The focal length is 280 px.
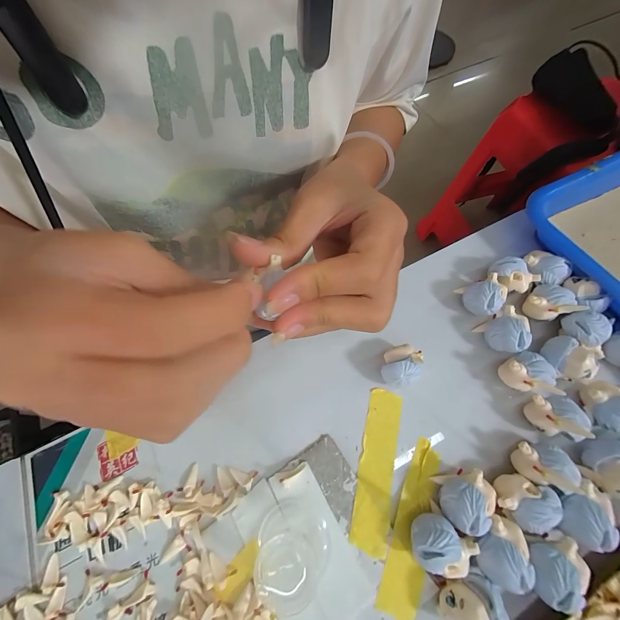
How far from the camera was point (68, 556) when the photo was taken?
15.3 centimetres

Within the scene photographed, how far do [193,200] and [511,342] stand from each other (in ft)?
0.779

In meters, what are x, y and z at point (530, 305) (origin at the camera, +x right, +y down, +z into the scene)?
(0.146, -0.003, 0.186)

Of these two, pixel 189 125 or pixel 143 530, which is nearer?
pixel 143 530

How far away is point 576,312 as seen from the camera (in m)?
0.178

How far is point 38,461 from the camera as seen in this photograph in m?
0.173

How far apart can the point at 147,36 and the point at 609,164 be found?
320mm

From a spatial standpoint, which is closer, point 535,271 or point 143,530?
point 143,530

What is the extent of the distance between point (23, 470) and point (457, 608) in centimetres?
24.4

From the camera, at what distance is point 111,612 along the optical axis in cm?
14.0

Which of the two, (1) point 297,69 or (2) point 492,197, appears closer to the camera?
(1) point 297,69

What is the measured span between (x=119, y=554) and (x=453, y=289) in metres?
0.260

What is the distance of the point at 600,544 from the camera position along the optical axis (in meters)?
0.132

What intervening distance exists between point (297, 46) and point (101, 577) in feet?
1.051

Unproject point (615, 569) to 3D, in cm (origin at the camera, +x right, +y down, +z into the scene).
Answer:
(14.6, 12.4, 13.5)

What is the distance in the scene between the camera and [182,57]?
15.5 cm

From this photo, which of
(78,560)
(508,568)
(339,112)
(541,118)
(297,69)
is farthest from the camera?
(541,118)

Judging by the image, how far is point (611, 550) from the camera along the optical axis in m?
0.131

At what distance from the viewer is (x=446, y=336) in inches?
7.71

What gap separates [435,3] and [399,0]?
5.7cm

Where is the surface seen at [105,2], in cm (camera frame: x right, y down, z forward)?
(-9.5, -14.3, 13.1)

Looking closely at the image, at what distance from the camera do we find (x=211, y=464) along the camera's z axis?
0.169 m

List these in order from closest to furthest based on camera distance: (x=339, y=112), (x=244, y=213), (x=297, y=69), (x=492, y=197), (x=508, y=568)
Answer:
1. (x=508, y=568)
2. (x=297, y=69)
3. (x=339, y=112)
4. (x=244, y=213)
5. (x=492, y=197)
